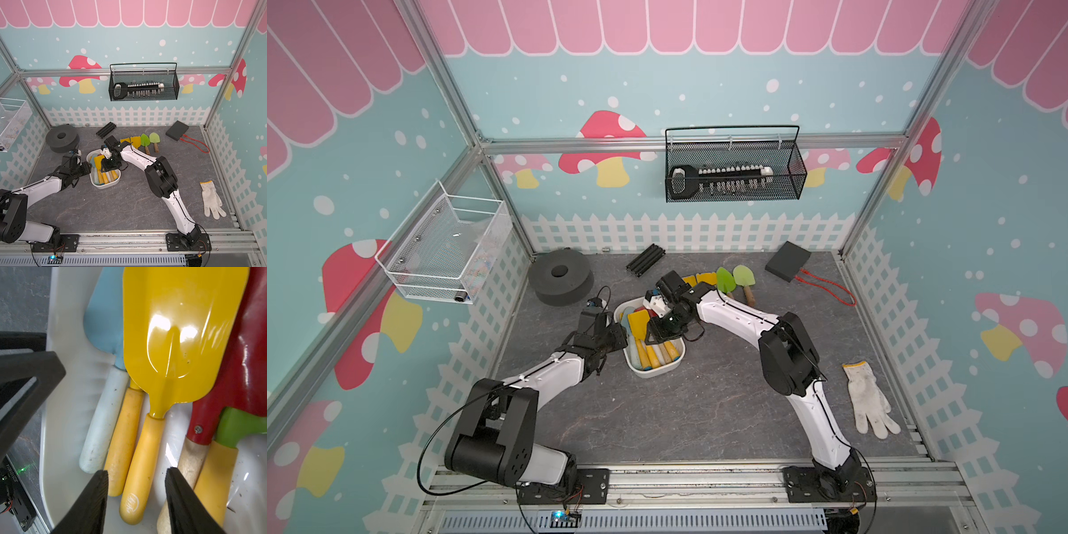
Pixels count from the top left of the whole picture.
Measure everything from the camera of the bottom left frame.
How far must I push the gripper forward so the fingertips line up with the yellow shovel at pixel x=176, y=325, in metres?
0.039 metres
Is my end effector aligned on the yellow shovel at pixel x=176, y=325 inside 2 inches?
no
